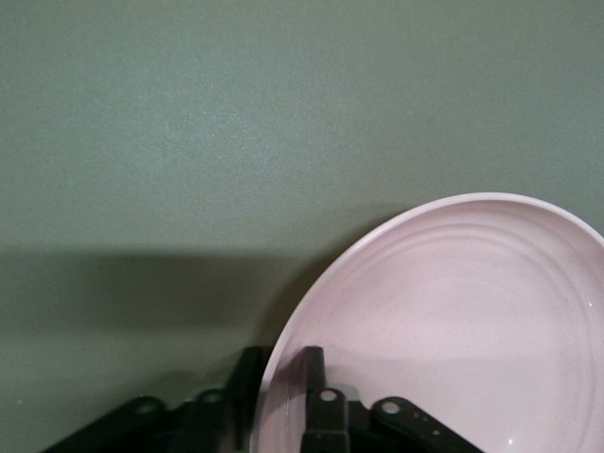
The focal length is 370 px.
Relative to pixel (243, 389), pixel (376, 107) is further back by 0.03 metres.
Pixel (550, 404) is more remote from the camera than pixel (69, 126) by 0.06 metres.
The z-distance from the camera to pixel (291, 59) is 0.15 metres.
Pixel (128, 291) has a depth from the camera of 0.14 metres.
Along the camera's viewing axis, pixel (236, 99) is 0.15 metres out.
